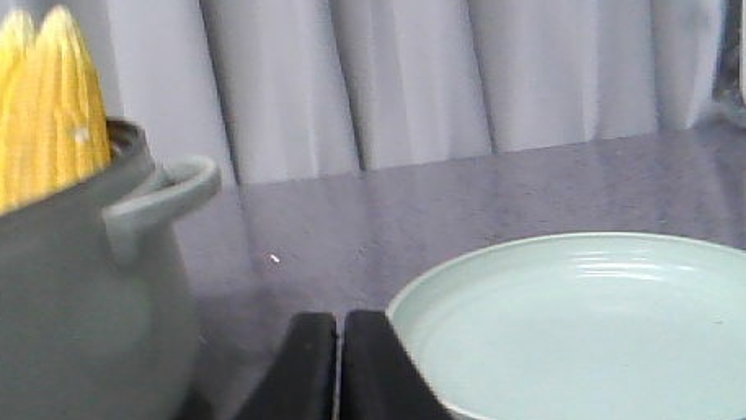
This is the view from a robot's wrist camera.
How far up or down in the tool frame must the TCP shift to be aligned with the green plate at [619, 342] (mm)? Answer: 147 down
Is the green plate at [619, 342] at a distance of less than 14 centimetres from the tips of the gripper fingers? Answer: No
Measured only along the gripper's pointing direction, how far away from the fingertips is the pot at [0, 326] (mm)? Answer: 152
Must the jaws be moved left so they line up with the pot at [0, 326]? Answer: Yes
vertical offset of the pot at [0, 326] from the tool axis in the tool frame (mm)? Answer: 85 down
